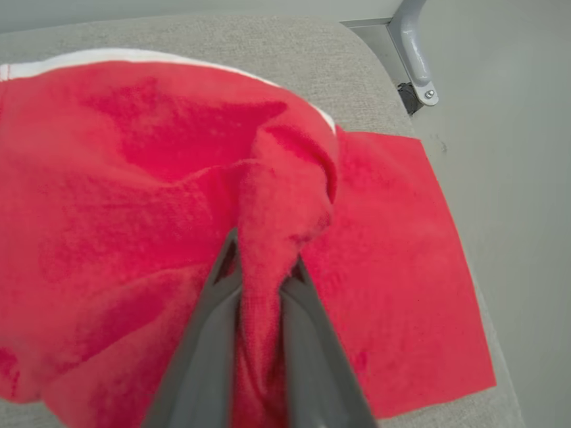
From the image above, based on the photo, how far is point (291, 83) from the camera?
0.23m

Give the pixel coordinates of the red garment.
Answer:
[100, 190]

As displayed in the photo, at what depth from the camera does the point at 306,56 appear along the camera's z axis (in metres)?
0.25

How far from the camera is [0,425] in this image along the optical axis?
128 mm

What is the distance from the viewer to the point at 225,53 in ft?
0.75

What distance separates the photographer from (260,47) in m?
0.24
